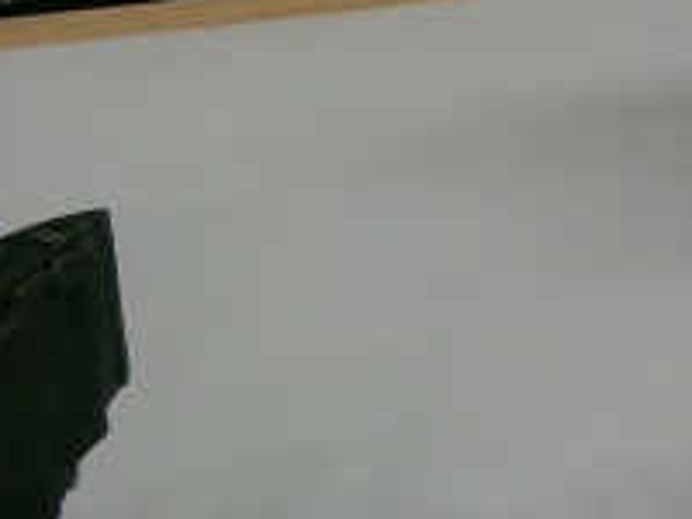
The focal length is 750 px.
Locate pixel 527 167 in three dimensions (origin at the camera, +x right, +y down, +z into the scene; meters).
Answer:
(0.069, -0.035, 0.278)

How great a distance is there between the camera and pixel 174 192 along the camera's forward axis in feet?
0.90

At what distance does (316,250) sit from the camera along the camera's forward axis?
24.5cm

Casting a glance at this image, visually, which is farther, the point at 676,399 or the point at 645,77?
the point at 645,77

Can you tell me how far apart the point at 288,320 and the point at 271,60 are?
176mm

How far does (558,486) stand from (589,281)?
0.07 meters

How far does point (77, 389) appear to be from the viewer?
0.272 ft

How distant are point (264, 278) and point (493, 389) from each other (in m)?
0.08

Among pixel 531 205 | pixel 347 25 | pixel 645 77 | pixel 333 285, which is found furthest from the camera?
pixel 347 25

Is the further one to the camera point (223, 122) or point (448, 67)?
point (448, 67)

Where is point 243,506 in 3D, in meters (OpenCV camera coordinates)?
(-0.023, 0.056, 0.176)

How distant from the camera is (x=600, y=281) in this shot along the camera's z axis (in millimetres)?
228

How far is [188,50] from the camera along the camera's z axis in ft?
1.20

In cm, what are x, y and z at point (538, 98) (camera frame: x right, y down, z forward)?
(8.4, -7.1, 32.0)

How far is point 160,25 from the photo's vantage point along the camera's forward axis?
1.432 feet

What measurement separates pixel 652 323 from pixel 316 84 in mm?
187

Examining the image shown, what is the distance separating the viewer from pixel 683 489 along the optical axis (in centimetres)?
17.2

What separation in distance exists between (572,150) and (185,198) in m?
0.15

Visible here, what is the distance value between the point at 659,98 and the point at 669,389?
17.2 cm

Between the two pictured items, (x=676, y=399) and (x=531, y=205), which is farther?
(x=531, y=205)

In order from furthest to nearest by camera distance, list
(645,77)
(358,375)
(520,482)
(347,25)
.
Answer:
1. (347,25)
2. (645,77)
3. (358,375)
4. (520,482)

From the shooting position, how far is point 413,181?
27.4cm

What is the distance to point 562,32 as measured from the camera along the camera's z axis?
37.4cm
